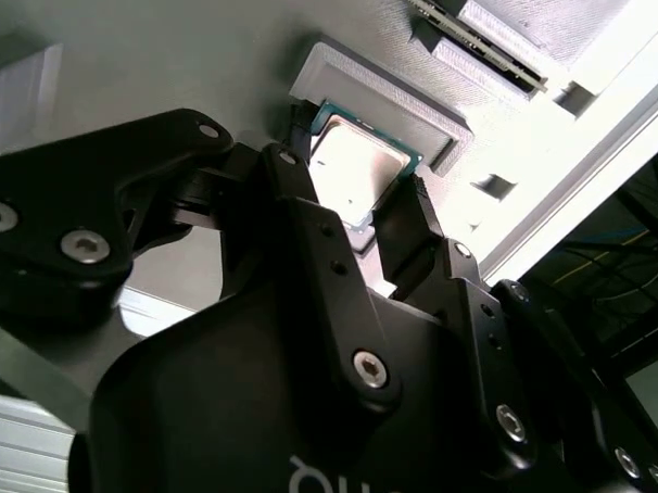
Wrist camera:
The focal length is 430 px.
[request] What's the depth to pixel (481,247)? Round it.
[reply] 0.19 meters
[request] Report the point-to-point distance between pixel (14,168) and pixel (239,111). Round it.
[reply] 0.08 meters
[request] How far does the camera sit from pixel (14,168)? Round it.
[reply] 0.07 meters
[request] So how far away from us is pixel (232,53) in this picture? Round it.
[reply] 0.13 meters
[request] Depth to pixel (467,206), please. Round it.
[reply] 0.18 meters
[request] Depth check: which is nearer the camera, pixel (501,165) or pixel (596,289)?
[reply] pixel (501,165)
[request] What's the distance to pixel (239,111) from the camera position? Round it.
[reply] 0.14 meters
